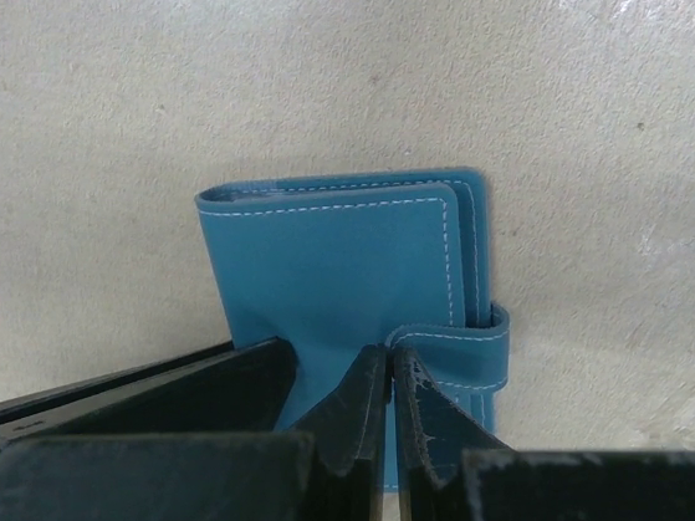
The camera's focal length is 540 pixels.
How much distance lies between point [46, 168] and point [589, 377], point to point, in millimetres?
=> About 180mm
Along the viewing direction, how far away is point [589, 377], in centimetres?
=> About 16.2cm
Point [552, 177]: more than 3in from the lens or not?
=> Yes
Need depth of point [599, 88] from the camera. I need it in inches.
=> About 5.0in
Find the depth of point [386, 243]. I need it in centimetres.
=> About 14.5cm
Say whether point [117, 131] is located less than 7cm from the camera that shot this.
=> No
